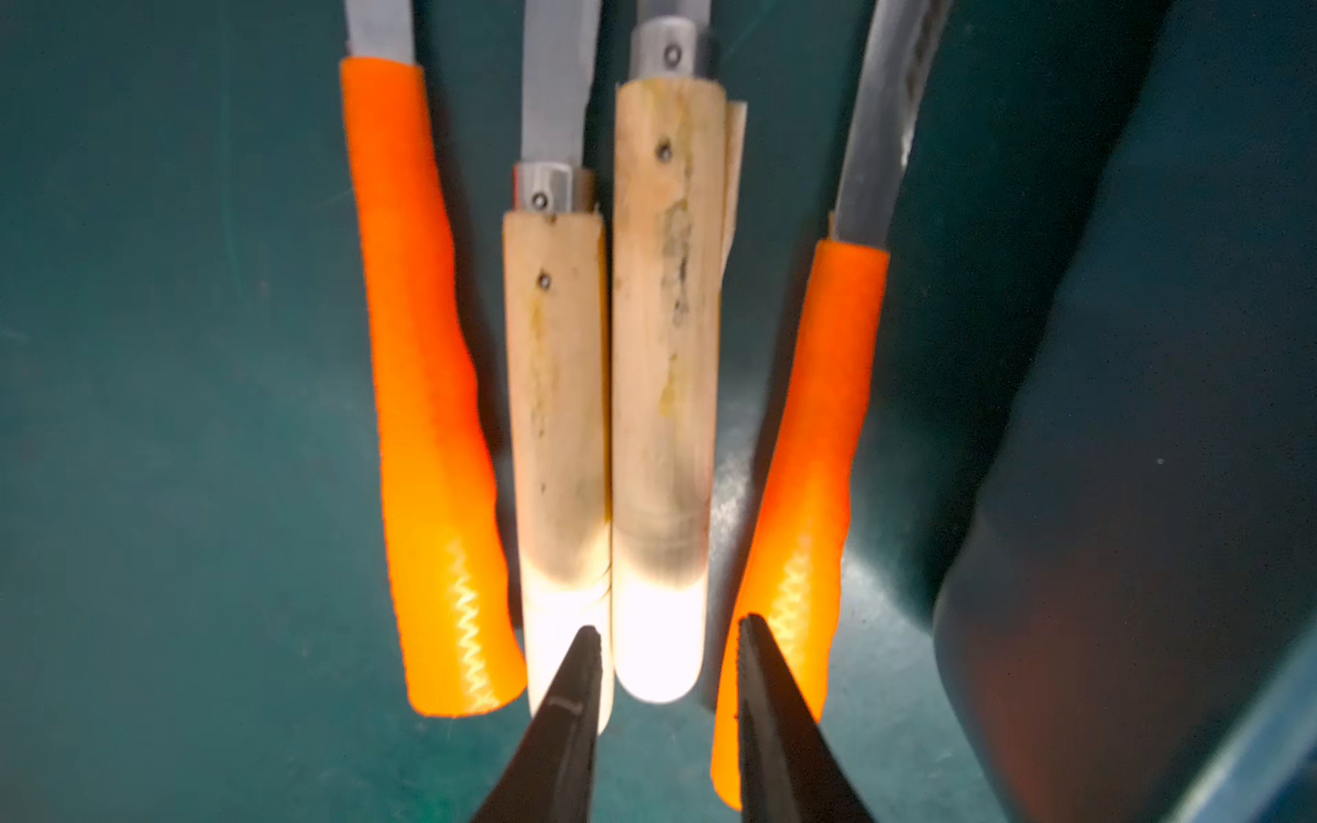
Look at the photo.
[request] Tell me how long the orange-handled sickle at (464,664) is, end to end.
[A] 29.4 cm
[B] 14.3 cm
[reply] B
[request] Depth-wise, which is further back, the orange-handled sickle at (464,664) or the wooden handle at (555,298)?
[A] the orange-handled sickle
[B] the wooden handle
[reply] A
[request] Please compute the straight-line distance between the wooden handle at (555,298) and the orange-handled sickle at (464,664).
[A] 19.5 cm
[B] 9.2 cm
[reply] B
